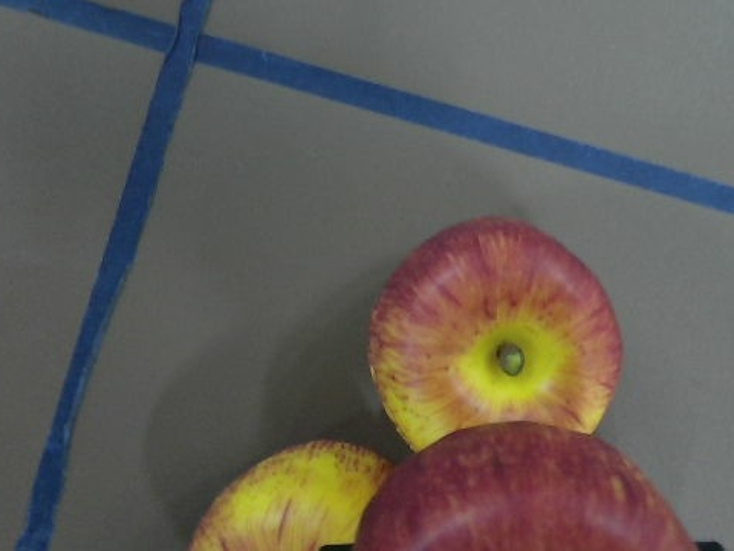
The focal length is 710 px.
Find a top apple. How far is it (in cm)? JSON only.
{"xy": [493, 329], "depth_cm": 18.9}
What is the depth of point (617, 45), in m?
0.252
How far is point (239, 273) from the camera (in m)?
0.235
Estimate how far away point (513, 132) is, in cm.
24.7
